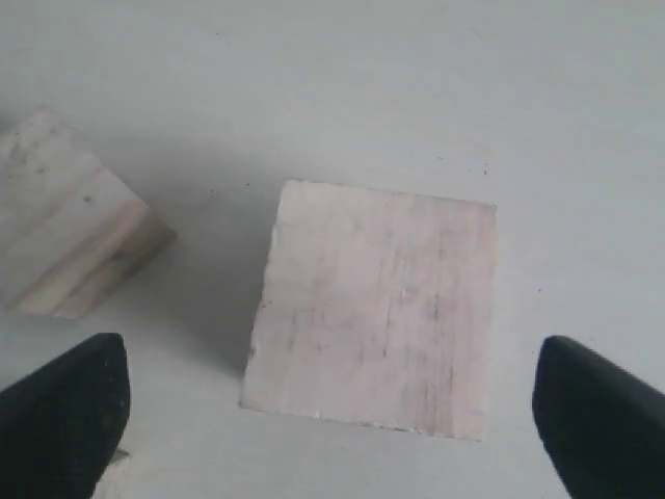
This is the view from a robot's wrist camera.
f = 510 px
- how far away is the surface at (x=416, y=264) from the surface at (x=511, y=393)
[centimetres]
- approx. 11.1 centimetres
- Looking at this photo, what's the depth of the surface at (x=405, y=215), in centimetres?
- approx. 18.1 centimetres
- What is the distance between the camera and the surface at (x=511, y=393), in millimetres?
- approx. 246 millimetres
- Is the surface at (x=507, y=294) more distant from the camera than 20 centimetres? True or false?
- true
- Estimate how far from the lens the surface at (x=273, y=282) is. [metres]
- approx. 0.174 metres
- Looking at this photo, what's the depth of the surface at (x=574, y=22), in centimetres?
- approx. 30.4 centimetres
